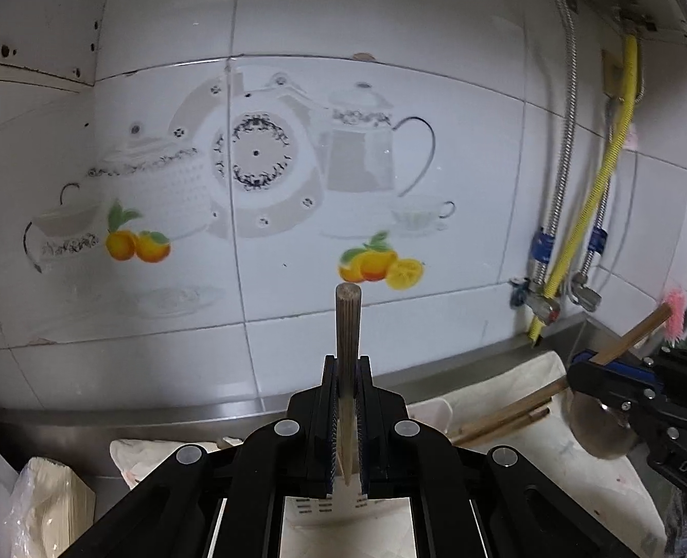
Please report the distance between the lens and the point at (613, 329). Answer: Around 47.4 cm.
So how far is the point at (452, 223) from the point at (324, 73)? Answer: Estimated: 21.1 cm.
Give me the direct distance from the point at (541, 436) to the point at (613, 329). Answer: They're about 28.9 cm apart.
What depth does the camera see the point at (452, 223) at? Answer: Around 34.1 cm.
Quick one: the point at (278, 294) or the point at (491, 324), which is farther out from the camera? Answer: The point at (491, 324) is more distant.
